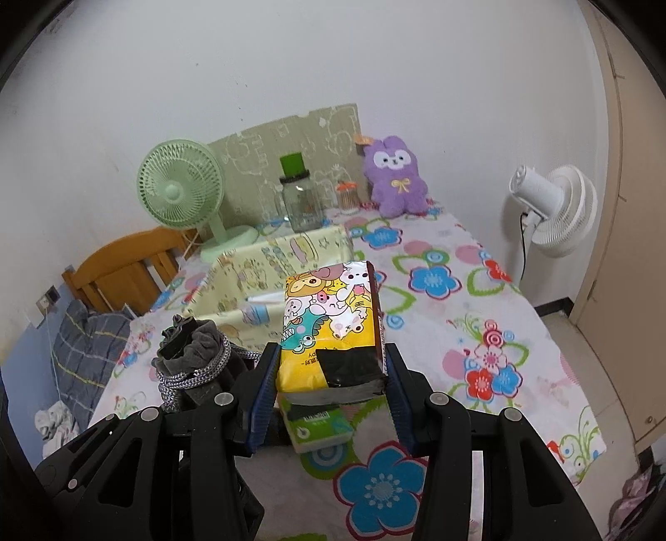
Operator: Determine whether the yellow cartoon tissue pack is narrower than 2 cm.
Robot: no
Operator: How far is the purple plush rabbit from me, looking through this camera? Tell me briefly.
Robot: Looks like 53.5 cm.
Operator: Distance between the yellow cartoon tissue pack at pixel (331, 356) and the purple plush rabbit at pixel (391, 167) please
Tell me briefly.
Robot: About 54.3 cm apart.
